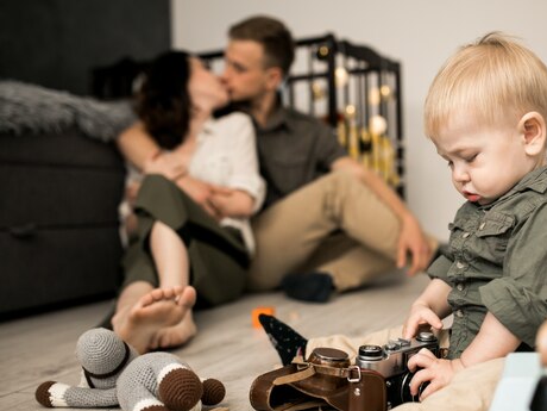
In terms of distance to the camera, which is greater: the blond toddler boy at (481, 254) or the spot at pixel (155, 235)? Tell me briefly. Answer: The spot at pixel (155, 235) is deeper.
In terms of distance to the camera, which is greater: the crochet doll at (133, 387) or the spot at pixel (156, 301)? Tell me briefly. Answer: The spot at pixel (156, 301) is deeper.
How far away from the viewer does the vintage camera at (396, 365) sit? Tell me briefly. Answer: 1.50 metres or so.
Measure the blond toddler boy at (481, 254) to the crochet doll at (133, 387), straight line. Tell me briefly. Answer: Approximately 0.53 metres.
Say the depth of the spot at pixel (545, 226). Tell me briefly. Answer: The spot at pixel (545, 226) sits about 1.43 metres away.
